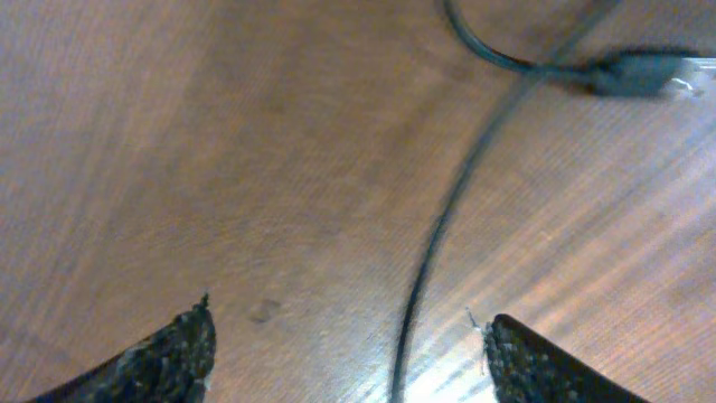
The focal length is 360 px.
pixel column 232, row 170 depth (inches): 5.6
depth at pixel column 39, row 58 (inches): 5.9
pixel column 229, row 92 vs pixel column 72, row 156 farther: pixel column 72, row 156
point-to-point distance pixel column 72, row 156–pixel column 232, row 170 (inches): 3.1
